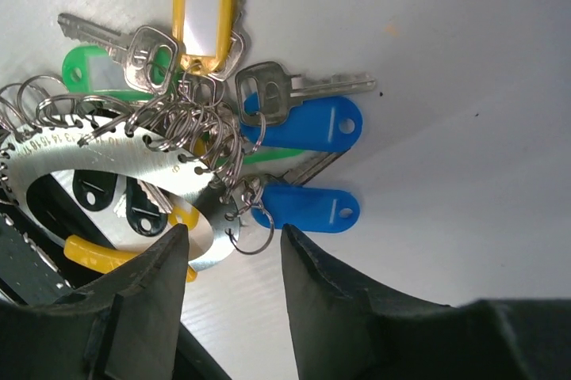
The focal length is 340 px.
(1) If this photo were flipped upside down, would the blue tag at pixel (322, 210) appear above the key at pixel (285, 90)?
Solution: yes
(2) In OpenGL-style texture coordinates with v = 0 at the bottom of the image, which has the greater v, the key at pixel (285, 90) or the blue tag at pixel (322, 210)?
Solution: the key
